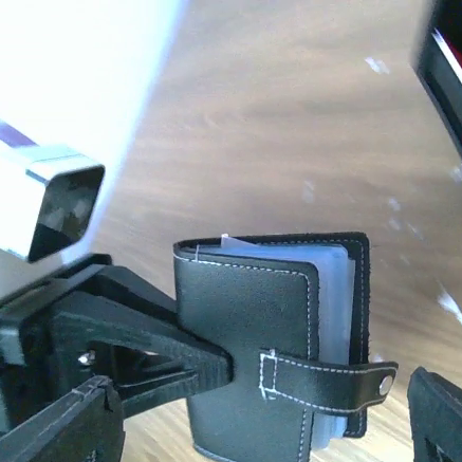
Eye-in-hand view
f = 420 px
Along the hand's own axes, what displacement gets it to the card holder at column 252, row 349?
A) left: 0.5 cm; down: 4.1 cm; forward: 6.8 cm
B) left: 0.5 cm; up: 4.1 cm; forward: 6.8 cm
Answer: A) left: 0.5 cm; down: 4.1 cm; forward: 6.8 cm
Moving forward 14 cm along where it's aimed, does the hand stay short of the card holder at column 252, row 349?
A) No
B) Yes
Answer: A) No
